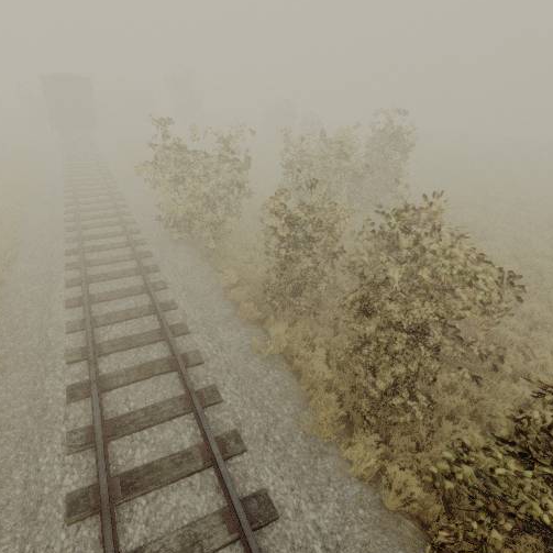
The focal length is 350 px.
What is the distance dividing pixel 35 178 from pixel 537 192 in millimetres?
28738

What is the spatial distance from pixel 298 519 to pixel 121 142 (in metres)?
31.6

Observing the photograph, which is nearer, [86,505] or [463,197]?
[86,505]

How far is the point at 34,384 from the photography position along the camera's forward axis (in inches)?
255

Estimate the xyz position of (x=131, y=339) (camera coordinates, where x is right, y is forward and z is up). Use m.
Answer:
(-3.15, 7.48, -1.35)

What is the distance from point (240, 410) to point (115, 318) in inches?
153

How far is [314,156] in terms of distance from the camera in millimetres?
13296

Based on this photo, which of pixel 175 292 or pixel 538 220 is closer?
pixel 175 292

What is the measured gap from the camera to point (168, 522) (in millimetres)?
4579

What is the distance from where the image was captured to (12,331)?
771cm

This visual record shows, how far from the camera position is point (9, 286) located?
936 cm

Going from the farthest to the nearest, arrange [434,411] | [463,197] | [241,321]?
[463,197]
[241,321]
[434,411]

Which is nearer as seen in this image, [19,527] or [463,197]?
[19,527]

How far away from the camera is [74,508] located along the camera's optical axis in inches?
180

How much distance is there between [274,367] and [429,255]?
379cm

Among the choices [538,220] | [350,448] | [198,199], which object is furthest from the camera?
[538,220]

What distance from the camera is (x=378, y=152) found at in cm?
1647

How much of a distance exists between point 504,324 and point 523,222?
30.9ft

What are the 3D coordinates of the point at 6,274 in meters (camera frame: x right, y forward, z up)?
(-7.87, 9.80, 0.07)

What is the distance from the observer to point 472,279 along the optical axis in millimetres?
6909
